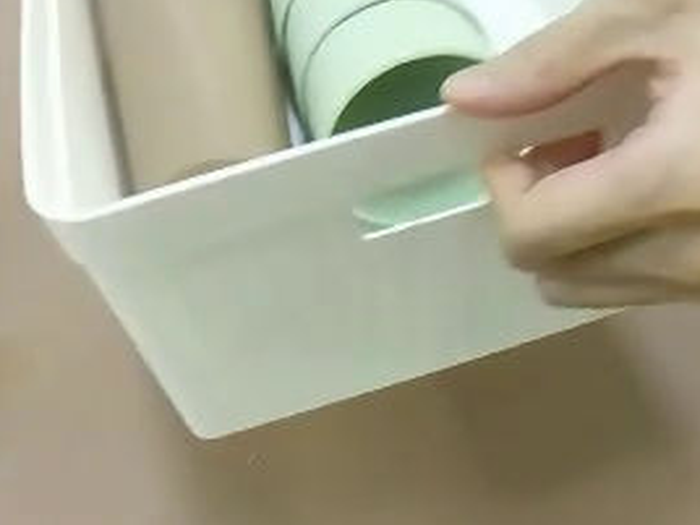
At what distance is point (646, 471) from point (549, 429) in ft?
0.207

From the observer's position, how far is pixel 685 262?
256mm

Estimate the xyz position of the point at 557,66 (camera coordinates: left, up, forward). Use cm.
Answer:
(-5.9, 5.6, 25.6)

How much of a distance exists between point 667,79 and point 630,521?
325mm

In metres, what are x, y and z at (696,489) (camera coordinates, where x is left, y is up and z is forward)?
(-0.202, -0.131, 0.507)

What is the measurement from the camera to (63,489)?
542 millimetres

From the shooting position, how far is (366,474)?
534 mm

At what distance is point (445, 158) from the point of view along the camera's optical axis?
286 mm

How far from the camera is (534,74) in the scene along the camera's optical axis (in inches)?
10.11

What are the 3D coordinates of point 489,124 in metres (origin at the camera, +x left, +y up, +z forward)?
(-0.042, 0.042, 0.276)

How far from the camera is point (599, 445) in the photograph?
0.532 meters

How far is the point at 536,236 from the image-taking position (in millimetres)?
256

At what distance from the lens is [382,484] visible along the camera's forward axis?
1.733ft

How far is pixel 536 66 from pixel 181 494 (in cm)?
37.1

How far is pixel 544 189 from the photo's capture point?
0.841 ft
